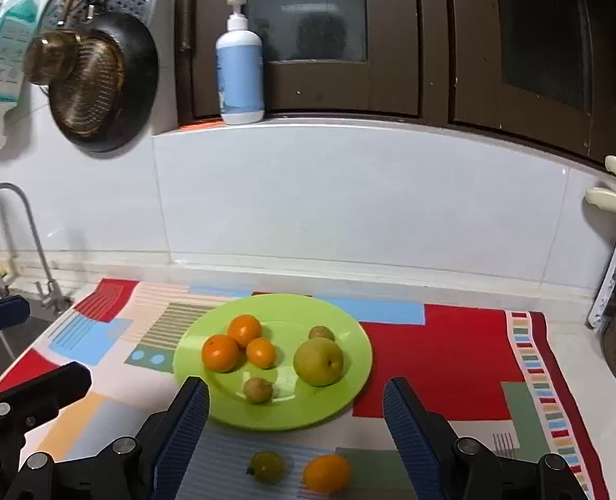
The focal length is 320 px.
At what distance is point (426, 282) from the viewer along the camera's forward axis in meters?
0.43

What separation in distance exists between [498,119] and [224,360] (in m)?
0.48

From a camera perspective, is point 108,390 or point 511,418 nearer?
point 511,418

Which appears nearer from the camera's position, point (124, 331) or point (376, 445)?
point (376, 445)

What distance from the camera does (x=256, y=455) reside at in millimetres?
215

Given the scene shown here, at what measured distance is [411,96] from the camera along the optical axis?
0.40 metres

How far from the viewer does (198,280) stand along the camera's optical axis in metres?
0.47

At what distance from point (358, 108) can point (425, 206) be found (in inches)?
6.50

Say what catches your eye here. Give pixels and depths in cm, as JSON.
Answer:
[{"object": "mat", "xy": [437, 353], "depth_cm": 35.0}, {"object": "plate", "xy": [343, 395], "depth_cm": 28.1}]

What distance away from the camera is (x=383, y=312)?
0.42 m

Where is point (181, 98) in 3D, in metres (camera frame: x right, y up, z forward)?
(-0.194, 0.246, 0.444)

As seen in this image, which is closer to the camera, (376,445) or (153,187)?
(376,445)

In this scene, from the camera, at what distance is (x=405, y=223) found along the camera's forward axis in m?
0.41

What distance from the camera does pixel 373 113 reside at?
0.42 metres

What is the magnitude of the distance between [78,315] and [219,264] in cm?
24.6

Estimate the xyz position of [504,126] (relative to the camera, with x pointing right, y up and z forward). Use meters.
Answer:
(0.286, 0.190, 0.387)

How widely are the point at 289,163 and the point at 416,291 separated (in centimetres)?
24.1

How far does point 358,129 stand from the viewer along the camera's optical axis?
1.218 feet
